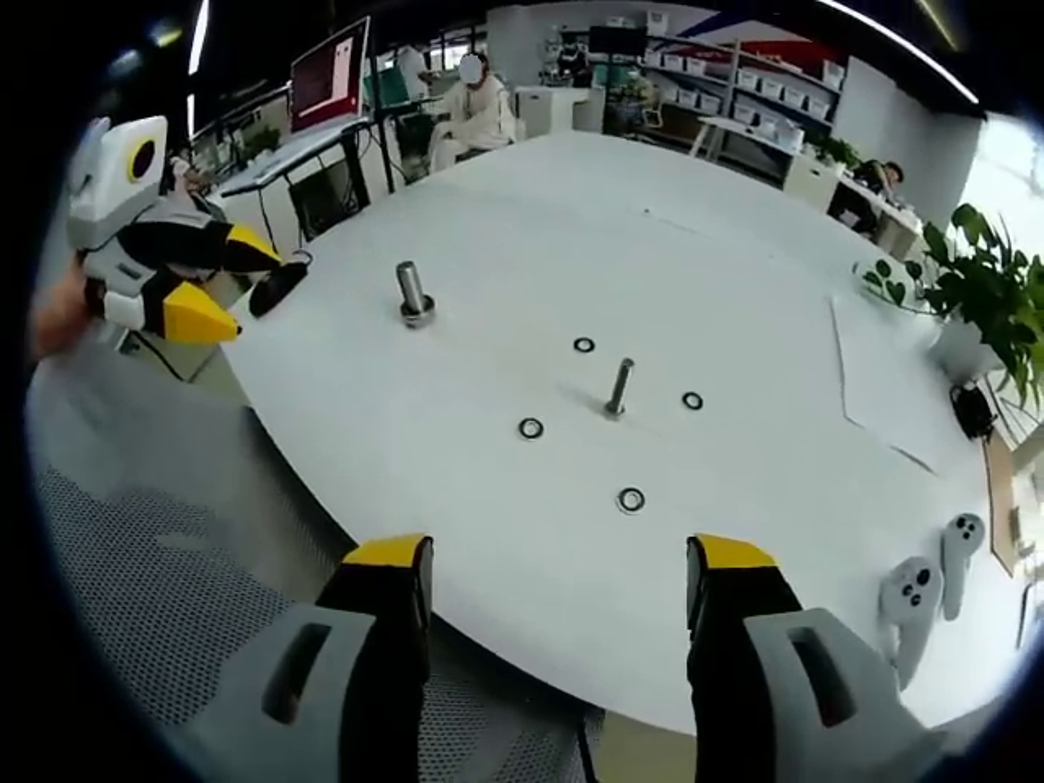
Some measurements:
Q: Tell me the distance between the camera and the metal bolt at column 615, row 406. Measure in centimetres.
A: 26.1
